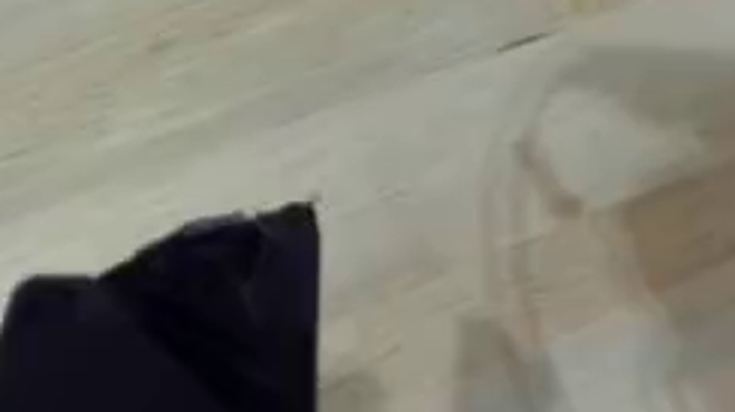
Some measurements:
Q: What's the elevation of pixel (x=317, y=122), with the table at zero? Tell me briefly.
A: Its height is 0 millimetres.
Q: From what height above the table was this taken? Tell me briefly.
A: It's 483 millimetres up.
